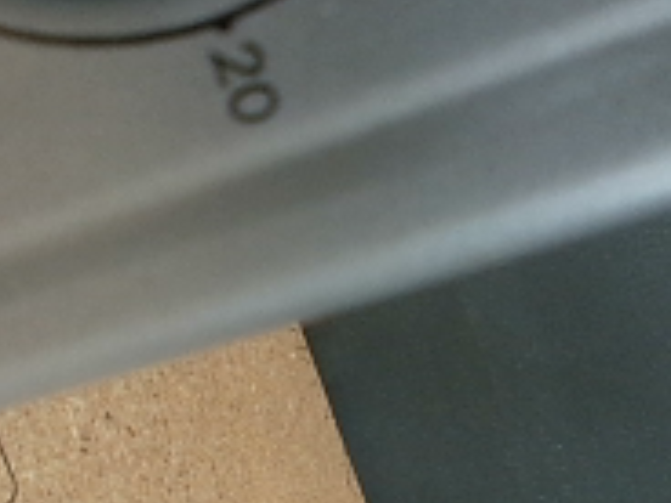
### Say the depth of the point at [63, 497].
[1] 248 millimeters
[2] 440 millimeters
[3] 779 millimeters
[1] 248 millimeters

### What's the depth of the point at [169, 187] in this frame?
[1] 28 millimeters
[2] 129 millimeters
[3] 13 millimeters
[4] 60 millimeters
[4] 60 millimeters

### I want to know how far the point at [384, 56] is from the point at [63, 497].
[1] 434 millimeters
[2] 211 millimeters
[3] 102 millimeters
[2] 211 millimeters

